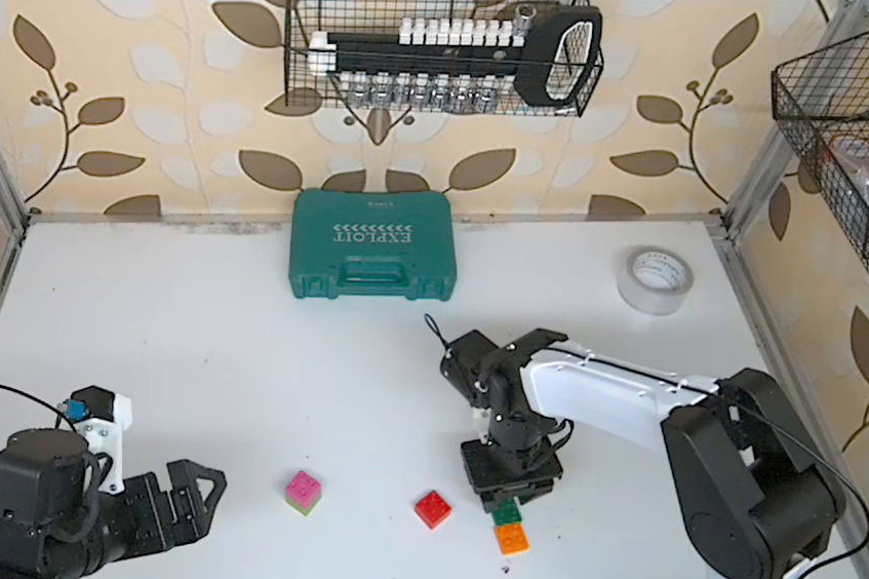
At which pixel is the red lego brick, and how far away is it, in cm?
(432, 508), 90.4 cm
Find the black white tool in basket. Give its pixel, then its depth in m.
(549, 54), 0.849 m
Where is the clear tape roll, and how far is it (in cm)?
(652, 279), 114.3 cm
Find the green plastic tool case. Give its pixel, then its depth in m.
(344, 244), 1.141 m
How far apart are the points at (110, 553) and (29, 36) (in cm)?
72.5
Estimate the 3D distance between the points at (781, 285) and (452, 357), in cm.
66.9
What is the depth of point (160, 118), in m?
1.118
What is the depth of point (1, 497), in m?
0.514
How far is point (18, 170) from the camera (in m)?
1.202
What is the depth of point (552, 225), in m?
1.225
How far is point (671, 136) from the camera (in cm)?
113.7
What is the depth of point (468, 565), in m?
0.892
